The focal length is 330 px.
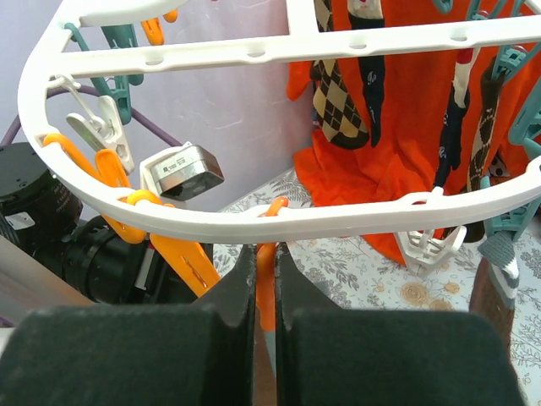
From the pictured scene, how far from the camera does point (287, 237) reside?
12.3 cm

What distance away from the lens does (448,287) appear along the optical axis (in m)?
0.51

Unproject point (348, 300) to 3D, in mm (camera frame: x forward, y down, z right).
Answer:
(531, 151, 125)

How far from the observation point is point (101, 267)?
24.4 centimetres

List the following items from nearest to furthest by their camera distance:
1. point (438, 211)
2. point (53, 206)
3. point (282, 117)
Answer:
point (438, 211)
point (53, 206)
point (282, 117)

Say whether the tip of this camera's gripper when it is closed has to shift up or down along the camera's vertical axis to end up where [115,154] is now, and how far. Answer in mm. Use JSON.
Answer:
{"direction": "up", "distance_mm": 46}

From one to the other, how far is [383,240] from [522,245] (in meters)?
0.21

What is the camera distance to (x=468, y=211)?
0.394 feet

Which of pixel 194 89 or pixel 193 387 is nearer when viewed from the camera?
pixel 193 387

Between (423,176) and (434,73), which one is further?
(423,176)

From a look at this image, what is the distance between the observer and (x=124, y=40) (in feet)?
0.84

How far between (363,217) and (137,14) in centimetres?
22.9

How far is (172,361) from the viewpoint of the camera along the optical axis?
0.114 feet

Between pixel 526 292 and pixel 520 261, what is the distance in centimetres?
5.1

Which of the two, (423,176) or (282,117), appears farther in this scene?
(282,117)

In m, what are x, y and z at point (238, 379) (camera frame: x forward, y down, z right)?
(0.066, 0.035, -0.006)

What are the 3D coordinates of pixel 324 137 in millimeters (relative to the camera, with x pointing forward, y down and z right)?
(749, -156, 120)

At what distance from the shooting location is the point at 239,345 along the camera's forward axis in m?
0.07

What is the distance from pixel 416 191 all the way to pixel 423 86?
0.20m

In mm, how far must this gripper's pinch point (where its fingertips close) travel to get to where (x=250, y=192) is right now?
613

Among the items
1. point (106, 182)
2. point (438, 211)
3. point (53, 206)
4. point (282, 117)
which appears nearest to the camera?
point (438, 211)

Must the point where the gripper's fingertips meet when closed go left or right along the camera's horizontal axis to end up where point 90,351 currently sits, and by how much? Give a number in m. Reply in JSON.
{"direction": "left", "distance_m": 0.016}

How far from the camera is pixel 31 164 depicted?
0.21 m

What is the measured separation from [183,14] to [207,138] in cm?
22.6

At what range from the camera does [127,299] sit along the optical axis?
22.8cm

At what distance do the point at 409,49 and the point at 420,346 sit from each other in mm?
190

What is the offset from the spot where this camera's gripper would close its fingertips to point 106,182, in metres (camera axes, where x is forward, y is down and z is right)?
(0.019, -0.032, -0.082)
